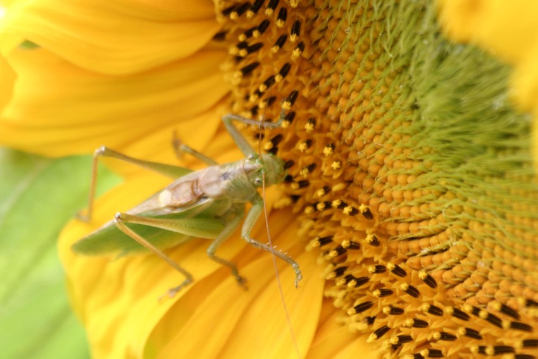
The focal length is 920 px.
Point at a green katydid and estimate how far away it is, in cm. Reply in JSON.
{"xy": [192, 206], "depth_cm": 15.7}
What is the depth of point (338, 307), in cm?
15.4
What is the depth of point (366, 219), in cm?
15.0
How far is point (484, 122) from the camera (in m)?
0.127
